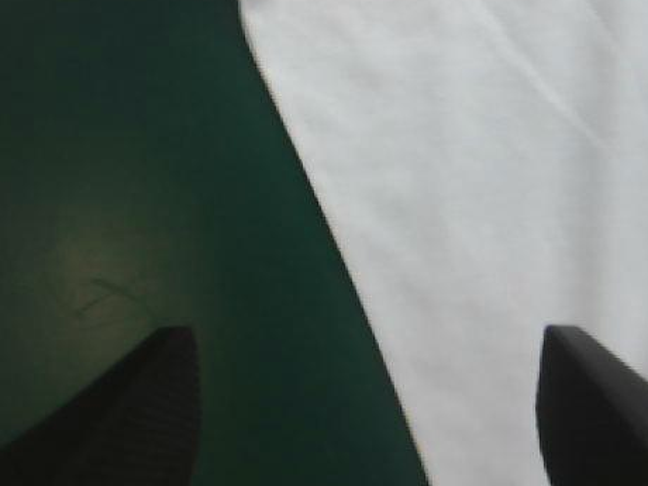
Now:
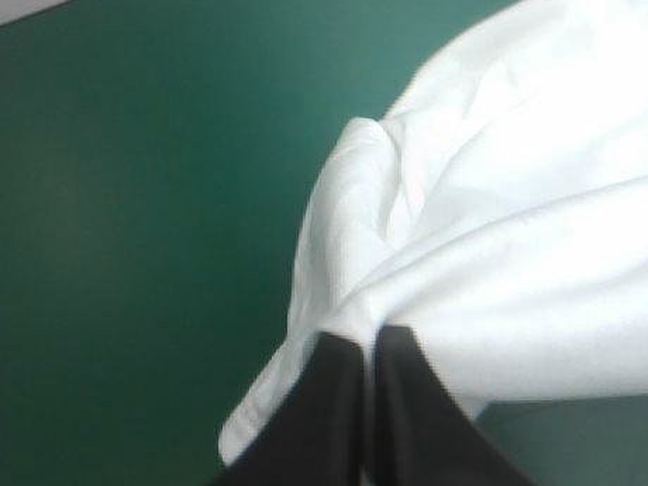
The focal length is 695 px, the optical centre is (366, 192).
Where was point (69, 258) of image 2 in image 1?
out of view
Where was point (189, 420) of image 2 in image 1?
out of view
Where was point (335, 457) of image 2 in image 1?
on the gripper
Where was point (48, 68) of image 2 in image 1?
out of view
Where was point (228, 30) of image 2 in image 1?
out of view
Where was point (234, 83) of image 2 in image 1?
out of view
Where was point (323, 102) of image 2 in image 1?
out of view
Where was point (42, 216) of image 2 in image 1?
out of view
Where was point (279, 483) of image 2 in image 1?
on the gripper
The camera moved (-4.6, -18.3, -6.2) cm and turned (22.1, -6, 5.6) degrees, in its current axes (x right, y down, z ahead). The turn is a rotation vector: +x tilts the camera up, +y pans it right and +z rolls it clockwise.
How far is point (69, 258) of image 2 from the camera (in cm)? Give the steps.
In image 1: out of view, so can't triangulate
Estimated depth ≈ 40.3 cm
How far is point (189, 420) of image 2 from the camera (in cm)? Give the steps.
In image 1: out of view, so can't triangulate
Estimated depth ≈ 36.5 cm
